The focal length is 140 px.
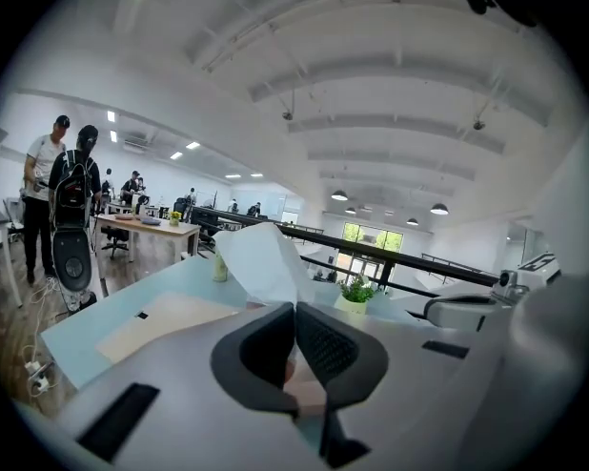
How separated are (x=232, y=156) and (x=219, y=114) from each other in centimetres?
86.7

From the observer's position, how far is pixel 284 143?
3818 millimetres

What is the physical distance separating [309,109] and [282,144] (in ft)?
4.26

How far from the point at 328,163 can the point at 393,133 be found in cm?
261.0

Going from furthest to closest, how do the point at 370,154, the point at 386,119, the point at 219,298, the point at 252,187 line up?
the point at 252,187 → the point at 370,154 → the point at 386,119 → the point at 219,298

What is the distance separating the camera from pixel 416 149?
2.94 m

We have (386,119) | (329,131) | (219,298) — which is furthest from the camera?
(329,131)

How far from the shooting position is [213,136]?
211.2 cm

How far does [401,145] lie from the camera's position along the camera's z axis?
3.05 metres

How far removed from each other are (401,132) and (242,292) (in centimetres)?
448.3

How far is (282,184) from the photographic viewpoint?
4.31 metres

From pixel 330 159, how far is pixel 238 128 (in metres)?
3.15

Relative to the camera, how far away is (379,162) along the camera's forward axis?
3848 millimetres

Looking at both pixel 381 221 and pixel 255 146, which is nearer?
pixel 255 146

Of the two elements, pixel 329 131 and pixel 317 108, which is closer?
pixel 317 108

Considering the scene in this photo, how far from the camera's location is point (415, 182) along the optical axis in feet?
13.85

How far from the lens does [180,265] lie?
0.59m

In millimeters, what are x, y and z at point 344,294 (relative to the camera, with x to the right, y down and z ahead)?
(195, 229, 524)

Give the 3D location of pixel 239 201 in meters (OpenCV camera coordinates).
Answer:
(-2.220, -1.376, 5.541)

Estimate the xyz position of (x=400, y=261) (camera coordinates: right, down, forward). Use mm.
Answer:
(744, 184, 871)

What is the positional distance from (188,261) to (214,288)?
0.30 meters

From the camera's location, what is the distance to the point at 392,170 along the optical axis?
13.859ft
